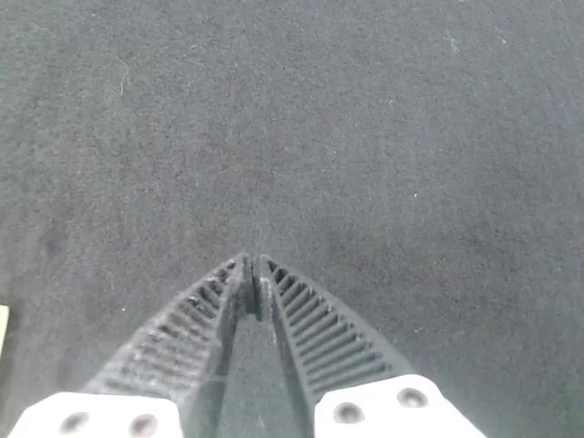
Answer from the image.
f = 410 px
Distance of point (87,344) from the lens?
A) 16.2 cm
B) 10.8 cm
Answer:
A
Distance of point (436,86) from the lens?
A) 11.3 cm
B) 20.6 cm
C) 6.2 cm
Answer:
B
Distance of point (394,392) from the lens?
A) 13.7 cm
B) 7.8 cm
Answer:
B
